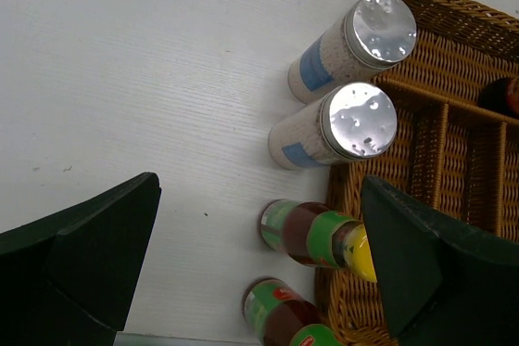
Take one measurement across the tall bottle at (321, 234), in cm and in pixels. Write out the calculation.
True size ≈ 4.3 cm
Edge pixels: (313, 265), (328, 208)
Size in pixels = √((328 - 313)² + (265 - 208)²) = 59 px
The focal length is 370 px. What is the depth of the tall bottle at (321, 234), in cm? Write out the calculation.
Distance from the camera = focal length · true size / size in pixels = 370 · 4.3 / 59 = 27.0 cm
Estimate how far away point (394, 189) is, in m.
0.123
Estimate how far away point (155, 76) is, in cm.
37.1
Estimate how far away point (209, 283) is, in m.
0.361
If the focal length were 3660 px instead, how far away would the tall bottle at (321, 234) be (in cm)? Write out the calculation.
Distance from the camera = focal length · true size / size in pixels = 3660 · 4.3 / 59 = 266.7 cm
